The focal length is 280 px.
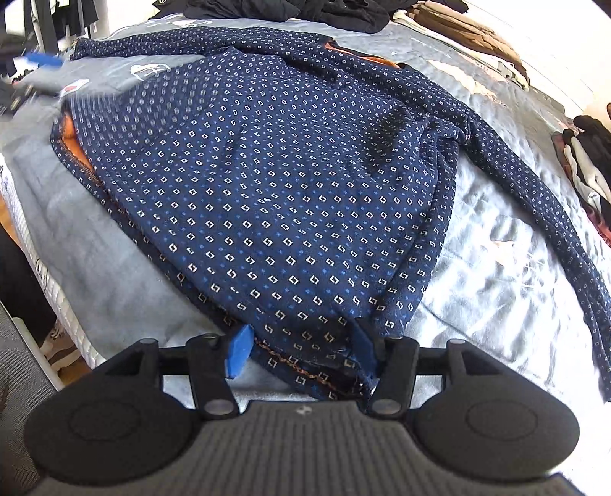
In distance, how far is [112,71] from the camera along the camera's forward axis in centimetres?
32.3

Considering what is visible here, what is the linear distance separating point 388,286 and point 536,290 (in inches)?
7.10

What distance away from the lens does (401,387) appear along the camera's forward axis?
0.06 m

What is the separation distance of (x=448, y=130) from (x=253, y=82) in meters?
0.25

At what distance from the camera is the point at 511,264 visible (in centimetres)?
22.6

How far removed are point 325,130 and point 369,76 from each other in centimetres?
18.0

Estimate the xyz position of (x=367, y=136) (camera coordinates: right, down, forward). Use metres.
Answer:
(0.070, -0.129, 0.280)

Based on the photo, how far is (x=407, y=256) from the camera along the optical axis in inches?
7.65

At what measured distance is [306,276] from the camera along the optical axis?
16.8cm

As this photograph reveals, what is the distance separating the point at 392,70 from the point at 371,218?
349mm

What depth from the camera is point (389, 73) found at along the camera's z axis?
0.34m

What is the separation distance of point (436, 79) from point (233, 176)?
22.57 inches

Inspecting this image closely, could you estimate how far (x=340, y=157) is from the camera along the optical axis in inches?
9.61

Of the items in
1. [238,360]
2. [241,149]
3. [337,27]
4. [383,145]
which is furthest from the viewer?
[337,27]

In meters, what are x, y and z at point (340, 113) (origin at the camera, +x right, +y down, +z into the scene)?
(0.044, -0.164, 0.296)

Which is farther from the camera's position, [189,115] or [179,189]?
[189,115]

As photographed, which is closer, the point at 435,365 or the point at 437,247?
the point at 435,365

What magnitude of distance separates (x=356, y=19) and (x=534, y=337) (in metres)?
0.88

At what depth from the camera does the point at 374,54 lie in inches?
19.85

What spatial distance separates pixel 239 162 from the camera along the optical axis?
21.5cm

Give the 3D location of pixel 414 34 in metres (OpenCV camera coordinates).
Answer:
(0.467, -0.917, 0.840)

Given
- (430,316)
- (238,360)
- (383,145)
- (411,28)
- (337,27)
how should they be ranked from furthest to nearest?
(411,28), (337,27), (383,145), (430,316), (238,360)

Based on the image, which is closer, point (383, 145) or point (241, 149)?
point (241, 149)
